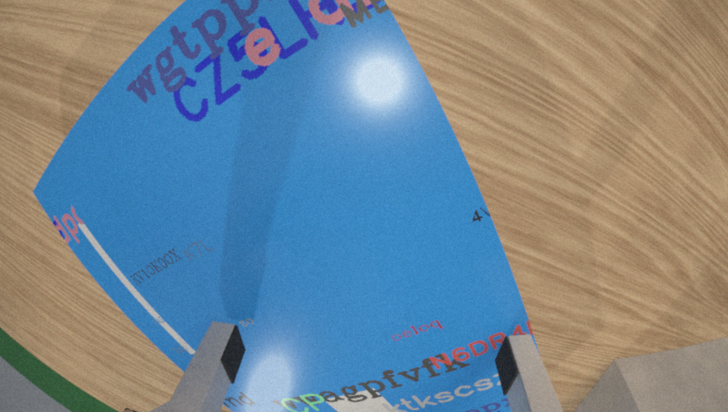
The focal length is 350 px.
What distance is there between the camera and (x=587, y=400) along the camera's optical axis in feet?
0.55

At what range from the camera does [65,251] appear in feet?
0.48

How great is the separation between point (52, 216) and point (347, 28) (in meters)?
0.14

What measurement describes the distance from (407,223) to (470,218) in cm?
1.8

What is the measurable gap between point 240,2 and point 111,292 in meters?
0.13

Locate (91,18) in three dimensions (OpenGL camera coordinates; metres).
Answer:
(-0.107, 0.073, -0.092)

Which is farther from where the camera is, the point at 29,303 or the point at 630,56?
the point at 29,303

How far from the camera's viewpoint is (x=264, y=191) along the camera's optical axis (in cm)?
9.3

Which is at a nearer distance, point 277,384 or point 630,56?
point 630,56

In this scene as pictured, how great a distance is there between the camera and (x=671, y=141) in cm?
9.7

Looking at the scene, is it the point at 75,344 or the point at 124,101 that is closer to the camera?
the point at 124,101

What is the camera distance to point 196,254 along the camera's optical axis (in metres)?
0.11

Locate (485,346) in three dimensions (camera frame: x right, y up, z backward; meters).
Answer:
(0.045, -0.052, -0.116)

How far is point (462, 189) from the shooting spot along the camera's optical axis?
0.291 feet

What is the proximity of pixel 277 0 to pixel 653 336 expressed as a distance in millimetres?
243

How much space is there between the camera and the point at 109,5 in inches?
3.53

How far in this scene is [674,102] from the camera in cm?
9.0
